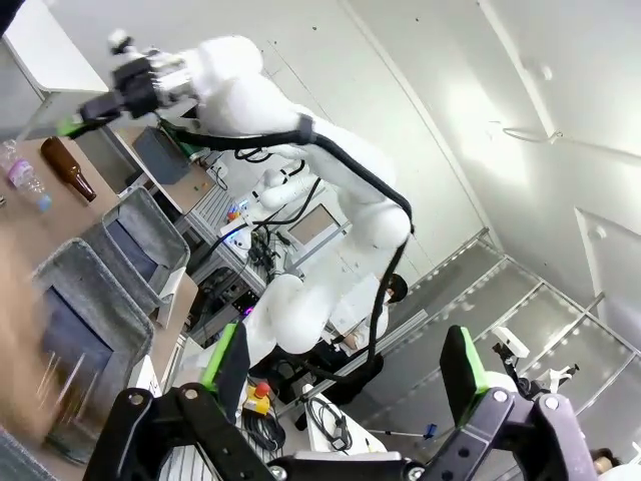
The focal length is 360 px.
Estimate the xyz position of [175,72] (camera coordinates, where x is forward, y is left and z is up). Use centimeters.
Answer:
(48.7, 22.4, 26.8)

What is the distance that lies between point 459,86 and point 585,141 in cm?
111.2

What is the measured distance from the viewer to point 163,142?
1.728 meters

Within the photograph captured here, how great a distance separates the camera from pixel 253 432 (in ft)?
3.133

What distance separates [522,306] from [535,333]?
348 millimetres

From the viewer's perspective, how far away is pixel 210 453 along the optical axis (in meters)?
0.071

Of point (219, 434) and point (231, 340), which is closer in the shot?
point (219, 434)

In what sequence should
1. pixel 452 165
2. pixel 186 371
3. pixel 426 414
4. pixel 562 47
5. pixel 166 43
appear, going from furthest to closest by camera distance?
pixel 452 165
pixel 426 414
pixel 166 43
pixel 562 47
pixel 186 371

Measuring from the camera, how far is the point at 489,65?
211.3cm

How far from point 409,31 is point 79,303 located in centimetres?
287.8

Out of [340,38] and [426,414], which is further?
[426,414]

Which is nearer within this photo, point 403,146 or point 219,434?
point 219,434

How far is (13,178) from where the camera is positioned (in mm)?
513

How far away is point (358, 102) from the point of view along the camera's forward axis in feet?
9.758

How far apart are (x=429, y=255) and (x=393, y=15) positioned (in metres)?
2.491

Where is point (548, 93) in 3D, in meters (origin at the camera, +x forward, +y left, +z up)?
(1.870, -1.463, 0.979)

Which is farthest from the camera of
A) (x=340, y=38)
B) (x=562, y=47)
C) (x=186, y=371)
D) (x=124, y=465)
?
(x=340, y=38)

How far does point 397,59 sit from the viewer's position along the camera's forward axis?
286.0cm

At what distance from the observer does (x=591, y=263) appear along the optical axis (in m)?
2.460

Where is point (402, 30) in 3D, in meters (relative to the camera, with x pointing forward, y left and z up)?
(2.544, -0.660, 1.748)

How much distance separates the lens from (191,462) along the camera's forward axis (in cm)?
66.5

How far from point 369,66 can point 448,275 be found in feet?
8.008

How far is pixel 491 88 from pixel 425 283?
239.4 cm
